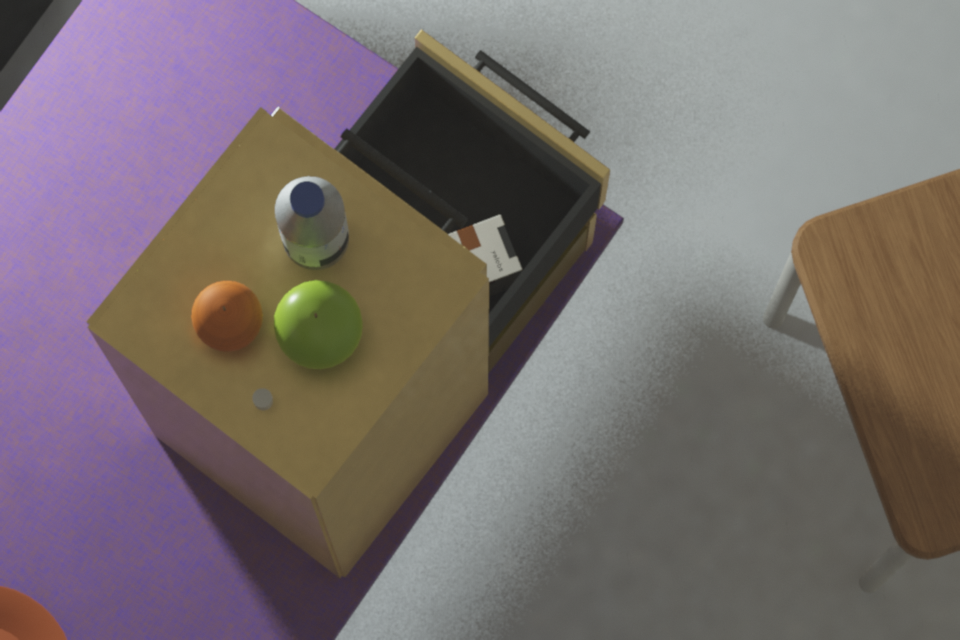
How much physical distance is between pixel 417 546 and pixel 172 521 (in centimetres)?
82.5

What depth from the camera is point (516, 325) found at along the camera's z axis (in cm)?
344.3

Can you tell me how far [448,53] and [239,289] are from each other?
51.8 cm

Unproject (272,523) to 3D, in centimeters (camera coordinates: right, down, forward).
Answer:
(-22.4, 22.0, 344.4)

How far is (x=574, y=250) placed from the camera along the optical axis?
11.332 feet

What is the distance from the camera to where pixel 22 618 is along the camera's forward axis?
11.316ft

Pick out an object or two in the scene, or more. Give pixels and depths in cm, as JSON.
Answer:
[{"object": "bottle", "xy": [312, 223], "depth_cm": 278.8}]

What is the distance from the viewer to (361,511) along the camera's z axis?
3.219m

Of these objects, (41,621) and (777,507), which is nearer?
(41,621)

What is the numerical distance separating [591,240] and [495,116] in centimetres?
26.7

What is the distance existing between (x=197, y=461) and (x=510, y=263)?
0.408m

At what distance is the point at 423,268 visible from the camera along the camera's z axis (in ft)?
9.563

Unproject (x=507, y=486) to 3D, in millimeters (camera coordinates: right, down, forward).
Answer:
(37, 224, 4279)

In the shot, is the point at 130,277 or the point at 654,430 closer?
the point at 130,277

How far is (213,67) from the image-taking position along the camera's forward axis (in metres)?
3.584

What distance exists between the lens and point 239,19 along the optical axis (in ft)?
11.794

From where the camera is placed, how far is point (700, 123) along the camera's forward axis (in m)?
4.378

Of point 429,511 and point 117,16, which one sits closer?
point 117,16
